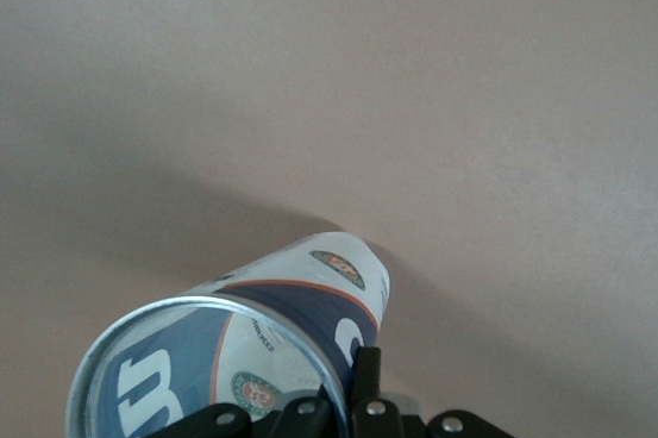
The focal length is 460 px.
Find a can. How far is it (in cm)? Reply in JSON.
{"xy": [146, 364], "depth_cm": 16.3}
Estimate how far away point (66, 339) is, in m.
0.339
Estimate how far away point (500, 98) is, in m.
0.324
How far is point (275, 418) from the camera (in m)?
0.125
